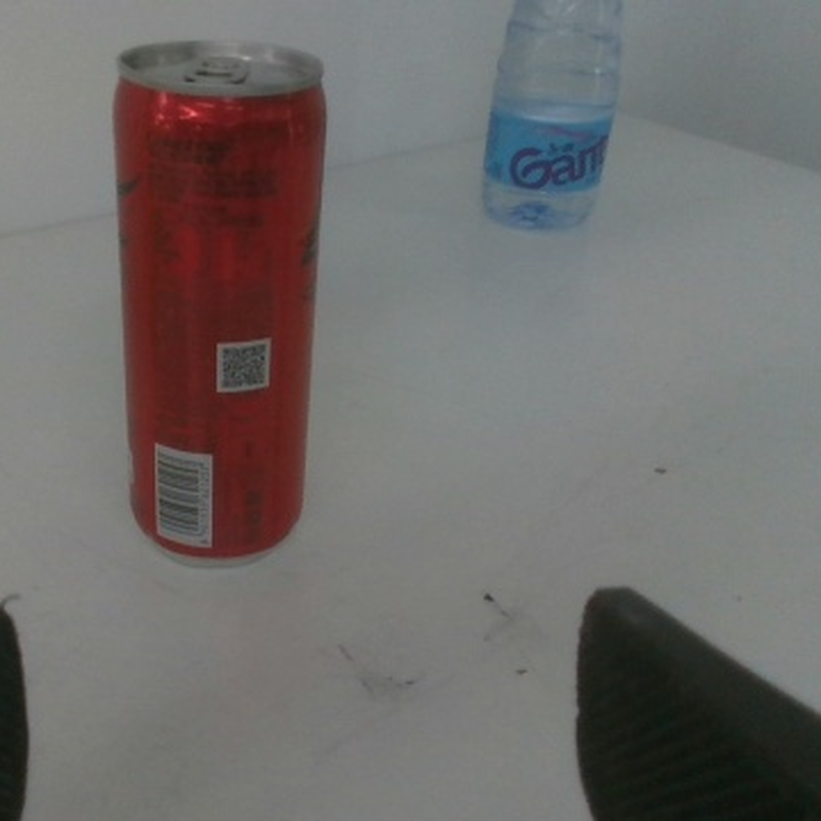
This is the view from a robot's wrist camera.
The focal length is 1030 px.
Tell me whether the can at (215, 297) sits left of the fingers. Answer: Yes
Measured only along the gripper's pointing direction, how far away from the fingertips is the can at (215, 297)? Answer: 6.7 in
